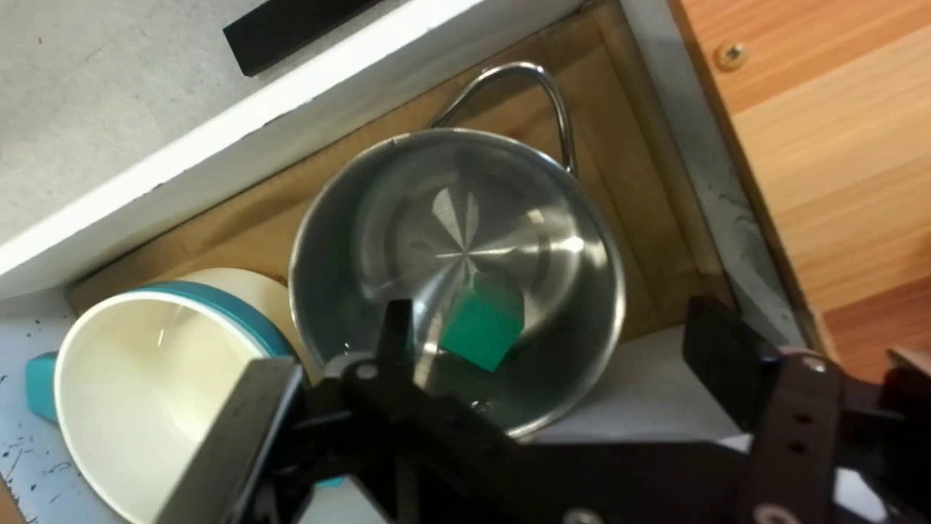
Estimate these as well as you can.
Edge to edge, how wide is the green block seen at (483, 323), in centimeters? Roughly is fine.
3
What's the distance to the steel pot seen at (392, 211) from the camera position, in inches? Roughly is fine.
10
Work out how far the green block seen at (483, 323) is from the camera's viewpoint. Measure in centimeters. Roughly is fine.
24
